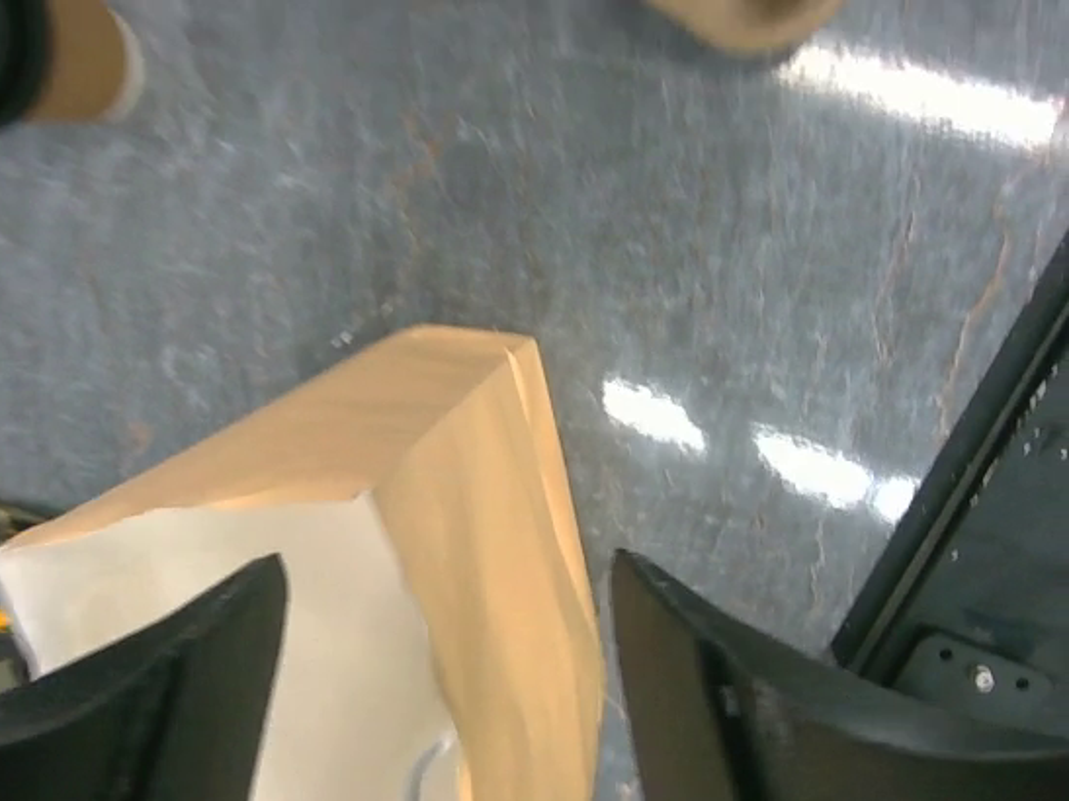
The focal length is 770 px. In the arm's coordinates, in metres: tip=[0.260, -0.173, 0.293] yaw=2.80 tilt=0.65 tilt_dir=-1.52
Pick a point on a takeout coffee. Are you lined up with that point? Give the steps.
Takeout coffee: pixel (83, 59)
Where the gripper would land if lowered straight down: (596, 361)
Error right in the image ~ -0.248 m
Error up in the image ~ 0.148 m
Image right, in the arm's axes = (cos(yaw), sin(yaw)) = (cos(2.80), sin(2.80)) = (-0.942, 0.335)
Image up, in the arm's axes = (-sin(yaw), cos(yaw)) = (-0.335, -0.942)
Move = error right * image right + error up * image up = -0.248 * (-0.942, 0.335) + 0.148 * (-0.335, -0.942) = (0.184, -0.222) m
Goal = tip + move = (0.260, -0.173) + (0.184, -0.222) = (0.444, -0.395) m
Length of the move = sqrt(0.184**2 + (-0.222)**2) = 0.288 m
Lined up (within 0.02 m)? 0.288 >= 0.02, so no
